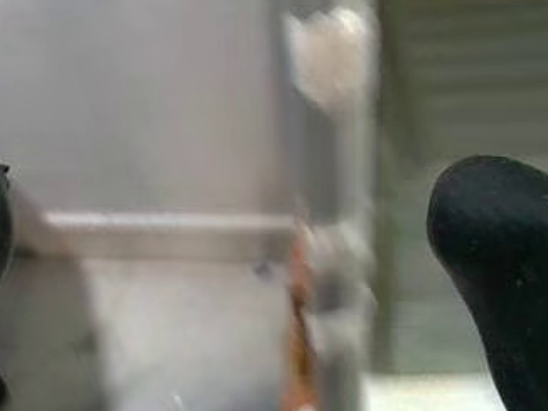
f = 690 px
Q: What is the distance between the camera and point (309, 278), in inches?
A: approx. 15.4 in
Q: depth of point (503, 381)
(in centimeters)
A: approx. 9.0 cm
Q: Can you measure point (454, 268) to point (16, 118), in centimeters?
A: approx. 85.1 cm
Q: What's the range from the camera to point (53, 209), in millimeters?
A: approx. 967 mm
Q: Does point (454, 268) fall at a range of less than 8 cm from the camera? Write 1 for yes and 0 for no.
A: 0
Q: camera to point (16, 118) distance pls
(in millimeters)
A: approx. 859 mm
